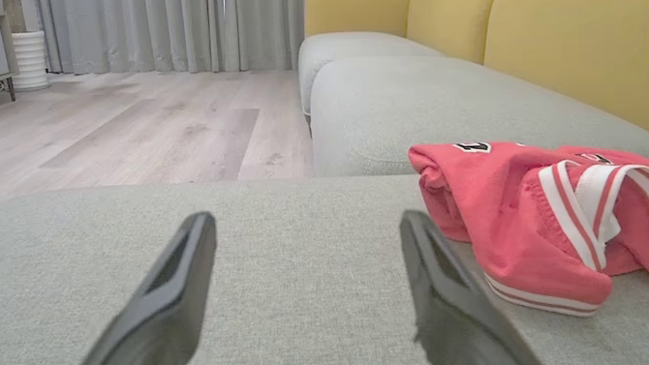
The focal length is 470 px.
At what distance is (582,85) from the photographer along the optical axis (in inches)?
43.89

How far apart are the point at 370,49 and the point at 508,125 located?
1.12 metres

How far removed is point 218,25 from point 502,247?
12.178 feet

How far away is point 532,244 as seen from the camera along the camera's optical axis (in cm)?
27.7

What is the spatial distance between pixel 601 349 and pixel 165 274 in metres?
0.27

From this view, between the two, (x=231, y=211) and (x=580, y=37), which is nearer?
(x=231, y=211)

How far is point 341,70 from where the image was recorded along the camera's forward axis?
1.42 m

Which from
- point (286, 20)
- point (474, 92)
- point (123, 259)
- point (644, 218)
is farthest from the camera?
point (286, 20)

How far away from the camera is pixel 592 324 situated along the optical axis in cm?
27.9

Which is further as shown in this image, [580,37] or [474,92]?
[580,37]

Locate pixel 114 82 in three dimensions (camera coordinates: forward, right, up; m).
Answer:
(3.238, -1.460, 0.697)

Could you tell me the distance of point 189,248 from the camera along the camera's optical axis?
3.49 inches

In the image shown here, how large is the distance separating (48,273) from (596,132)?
798 mm

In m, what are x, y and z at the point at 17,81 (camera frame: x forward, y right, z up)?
(2.881, -1.931, 0.637)

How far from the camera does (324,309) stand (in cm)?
29.1

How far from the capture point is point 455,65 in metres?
1.44

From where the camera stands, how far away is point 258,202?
0.44m

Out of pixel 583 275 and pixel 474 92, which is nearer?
pixel 583 275

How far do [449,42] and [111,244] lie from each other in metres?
1.92

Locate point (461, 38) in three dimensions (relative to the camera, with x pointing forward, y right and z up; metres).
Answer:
(1.914, 0.545, 0.576)

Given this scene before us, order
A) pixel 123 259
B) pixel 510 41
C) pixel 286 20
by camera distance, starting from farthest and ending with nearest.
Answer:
pixel 286 20 > pixel 510 41 > pixel 123 259

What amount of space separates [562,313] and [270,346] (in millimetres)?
174

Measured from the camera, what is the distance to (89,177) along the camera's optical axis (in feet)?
5.11
